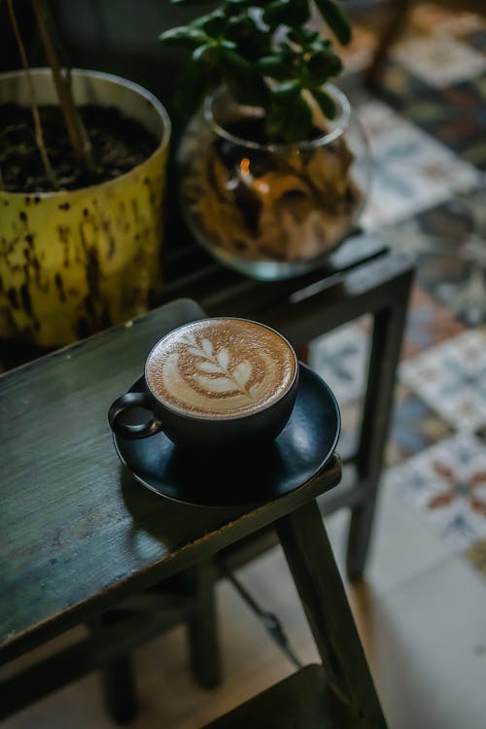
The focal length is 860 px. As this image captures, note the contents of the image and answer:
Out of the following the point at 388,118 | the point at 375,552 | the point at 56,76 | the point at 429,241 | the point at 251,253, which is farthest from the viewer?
the point at 388,118

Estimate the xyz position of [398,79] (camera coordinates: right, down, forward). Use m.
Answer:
(0.47, -0.86, 2.60)

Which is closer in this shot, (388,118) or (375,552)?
(375,552)

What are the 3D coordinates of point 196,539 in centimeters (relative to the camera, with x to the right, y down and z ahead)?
(-3, 12, 57)

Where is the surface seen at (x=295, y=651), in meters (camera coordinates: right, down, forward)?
(0.08, 0.45, 1.34)

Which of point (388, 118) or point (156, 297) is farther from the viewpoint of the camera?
point (388, 118)

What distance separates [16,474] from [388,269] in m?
0.56

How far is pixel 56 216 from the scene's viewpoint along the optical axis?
2.38 feet

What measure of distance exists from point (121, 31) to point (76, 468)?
0.63 metres

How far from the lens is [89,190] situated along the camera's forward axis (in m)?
0.72

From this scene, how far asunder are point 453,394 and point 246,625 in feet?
2.19

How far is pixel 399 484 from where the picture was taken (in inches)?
62.5

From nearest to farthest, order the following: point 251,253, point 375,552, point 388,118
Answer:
point 251,253 → point 375,552 → point 388,118

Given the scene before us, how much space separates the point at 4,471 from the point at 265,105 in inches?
17.2

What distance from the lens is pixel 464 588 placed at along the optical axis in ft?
4.68

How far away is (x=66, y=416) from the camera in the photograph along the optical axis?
2.17ft

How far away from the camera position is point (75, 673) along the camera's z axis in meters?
1.08

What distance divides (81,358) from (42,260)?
107 mm

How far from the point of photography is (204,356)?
24.1 inches

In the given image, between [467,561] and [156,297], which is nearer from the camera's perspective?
[156,297]

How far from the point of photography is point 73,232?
74cm

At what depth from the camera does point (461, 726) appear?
4.11 ft

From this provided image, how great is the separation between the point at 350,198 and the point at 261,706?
1.71 feet
